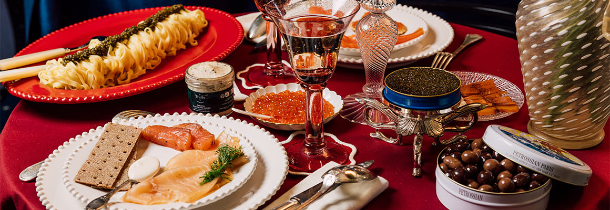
Prompt: Quick question, how long is the white bowl with salmon roe?
A: 6.1 cm
B: 12.7 cm
C: 26.3 cm
Response: B

Prompt: Quick question, how long is the blue rimmed caviar tin near (420,84)?
A: 4.4 cm
B: 8.0 cm
Response: B

Prompt: Quick question, how long is the tin lid near (537,155)?
A: 11.3 cm
B: 3.0 cm
C: 5.8 cm
Response: A

Prompt: Find the depth of the blue rimmed caviar tin near (420,84).
A: 166.8 cm
B: 36.8 cm
C: 78.4 cm
D: 355.0 cm
Response: C

Prompt: Let me check the distance from the smoked salmon slice near (183,176) to the blue rimmed caviar tin near (420,84).
A: 27.2 cm
B: 7.8 cm
C: 17.9 cm
D: 11.8 cm
Response: A

Prompt: depth check: the tin lid near (537,155) vs the white scalloped plate near (414,50), which is farther
A: the tin lid
B: the white scalloped plate
Response: B

Prompt: Which is farther out, the smoked salmon slice near (183,176) or the white bowl with salmon roe?
A: the smoked salmon slice
B: the white bowl with salmon roe
Response: B

